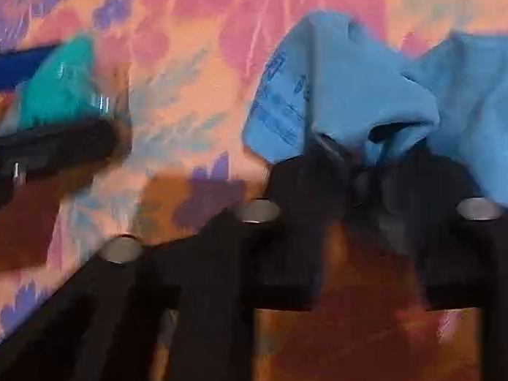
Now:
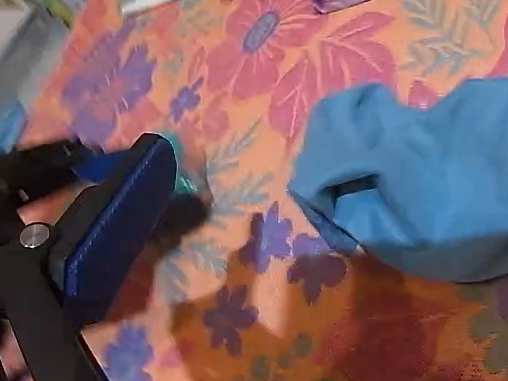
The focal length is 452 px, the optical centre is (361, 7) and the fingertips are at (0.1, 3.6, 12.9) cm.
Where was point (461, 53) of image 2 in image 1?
[465, 11]
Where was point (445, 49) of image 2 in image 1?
[446, 3]
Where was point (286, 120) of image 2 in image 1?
[241, 53]
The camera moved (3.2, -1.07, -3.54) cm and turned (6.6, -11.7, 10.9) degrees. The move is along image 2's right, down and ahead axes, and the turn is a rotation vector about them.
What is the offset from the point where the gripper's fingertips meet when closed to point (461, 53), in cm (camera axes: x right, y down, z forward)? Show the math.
Match in image 1: (465, 11)
Lens distortion: small
Corrected for the turn = (465, 11) rotated by (-6.6, 11.7, -10.9) degrees = (573, 35)
Disparity in x = 573 - 461 = 112 px
Pixels from centre = 573 - 361 = 212 px
Depth = (focal length · move right - pixels from centre · move ahead) / disparity = (452 · 3.2 - 212 · (-3.54)) / 112 = (1446.4 - (-750.48)) / 112 = 2196.88 / 112 = 19.6 cm
Right of the camera = (x - centre x) · depth / focal length = (461 - 361) · 19.6 / 452 = 4.3 cm
Down from the camera = (y - centre y) · depth / focal length = (53 - 7) · 19.6 / 452 = 2.0 cm
From the fingertips = (right, down, depth) - fingertips = (4.3, 2.0, 19.6) - (0.1, 3.6, 12.9) = (4.2, -1.6, 6.7) cm
Is that point where the fingertips would close? no
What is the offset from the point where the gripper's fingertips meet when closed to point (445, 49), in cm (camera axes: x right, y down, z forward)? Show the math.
Match in image 1: (446, 3)
Lens distortion: small
Corrected for the turn = (446, 3) rotated by (-6.6, 11.7, -10.9) degrees = (549, 30)
Disparity in x = 549 - 445 = 104 px
Pixels from centre = 549 - 361 = 188 px
Depth = (focal length · move right - pixels from centre · move ahead) / disparity = (452 · 3.2 - 188 · (-3.54)) / 104 = (1446.4 - (-665.52)) / 104 = 2111.92 / 104 = 20.3 cm
Right of the camera = (x - centre x) · depth / focal length = (445 - 361) · 20.3 / 452 = 3.8 cm
Down from the camera = (y - centre y) · depth / focal length = (49 - 7) · 20.3 / 452 = 1.9 cm
From the fingertips = (right, down, depth) - fingertips = (3.8, 1.9, 20.3) - (0.1, 3.6, 12.9) = (3.7, -1.7, 7.4) cm
Is that point where the fingertips would close? no
